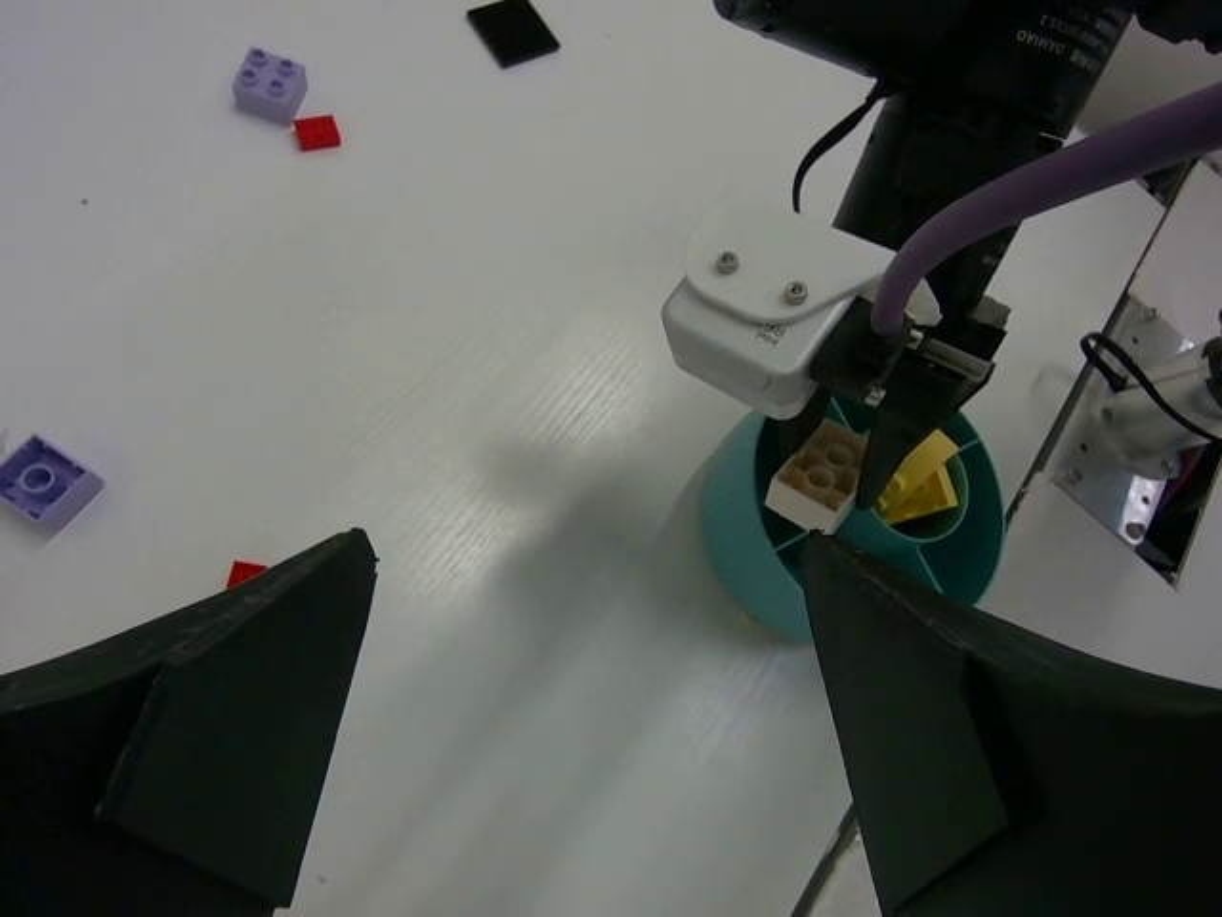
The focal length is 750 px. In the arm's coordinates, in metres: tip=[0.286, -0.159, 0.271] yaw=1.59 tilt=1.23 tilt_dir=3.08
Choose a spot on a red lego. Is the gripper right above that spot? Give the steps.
Red lego: at (316, 132)
Where the gripper would land: (488, 663)
Error right in the image ≈ -0.121 m
Error up in the image ≈ 0.305 m
Image right, in the arm's axes = (cos(yaw), sin(yaw)) = (cos(1.59), sin(1.59)) = (-0.019, 1.000)
Image up, in the arm's axes = (-sin(yaw), cos(yaw)) = (-1.000, -0.019)
Move = error right · image right + error up · image up = -0.121 · (-0.019, 1.000) + 0.305 · (-1.000, -0.019) = (-0.303, -0.127) m
Goal = tip + move = (0.286, -0.159) + (-0.303, -0.127) = (-0.017, -0.286) m
Length of the move = √((-0.303)² + (-0.127)²) = 0.329 m
Lined up (within 0.02 m)? 0.329 ≥ 0.02, so no
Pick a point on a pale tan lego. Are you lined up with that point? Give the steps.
Pale tan lego: at (812, 491)
Where the gripper would land: (488, 663)
Error right in the image ≈ 0.125 m
Error up in the image ≈ 0.063 m
Image right, in the arm's axes = (cos(yaw), sin(yaw)) = (cos(1.59), sin(1.59)) = (-0.019, 1.000)
Image up, in the arm's axes = (-sin(yaw), cos(yaw)) = (-1.000, -0.019)
Move = error right · image right + error up · image up = 0.125 · (-0.019, 1.000) + 0.063 · (-1.000, -0.019) = (-0.065, 0.124) m
Goal = tip + move = (0.286, -0.159) + (-0.065, 0.124) = (0.221, -0.035) m
Length of the move = √((-0.065)² + 0.124²) = 0.140 m
Lined up (within 0.02 m)? 0.140 ≥ 0.02, so no
